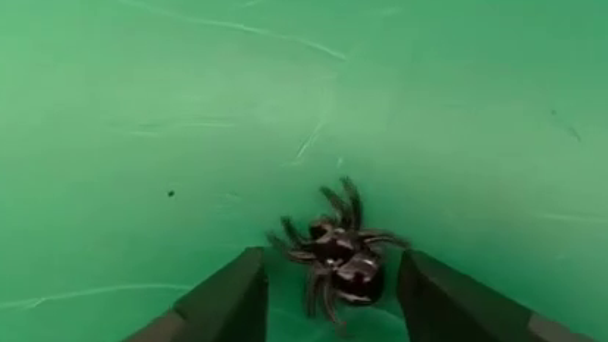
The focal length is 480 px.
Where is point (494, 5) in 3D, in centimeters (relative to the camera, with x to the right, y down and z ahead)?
(3.9, -3.4, 10.0)

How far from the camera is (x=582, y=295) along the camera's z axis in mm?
96

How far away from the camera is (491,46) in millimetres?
100

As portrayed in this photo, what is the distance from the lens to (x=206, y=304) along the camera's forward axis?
7.4 cm

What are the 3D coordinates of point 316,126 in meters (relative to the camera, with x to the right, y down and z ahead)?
(0.003, -0.009, 0.101)

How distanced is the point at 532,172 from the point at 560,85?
0.73 inches

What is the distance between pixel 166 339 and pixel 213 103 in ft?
0.18

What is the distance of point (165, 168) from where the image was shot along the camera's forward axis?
103 mm

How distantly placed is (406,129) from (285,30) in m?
0.03

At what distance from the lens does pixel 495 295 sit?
0.256 feet

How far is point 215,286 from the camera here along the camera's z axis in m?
0.08

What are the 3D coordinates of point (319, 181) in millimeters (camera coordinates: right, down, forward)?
(3, 2, 101)

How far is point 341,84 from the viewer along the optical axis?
102 mm

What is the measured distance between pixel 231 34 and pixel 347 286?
6.0 centimetres

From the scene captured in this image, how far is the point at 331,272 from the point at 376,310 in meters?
0.01

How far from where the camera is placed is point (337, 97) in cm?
10.1

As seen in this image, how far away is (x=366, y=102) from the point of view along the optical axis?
0.10 metres

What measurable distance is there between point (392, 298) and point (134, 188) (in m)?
0.06
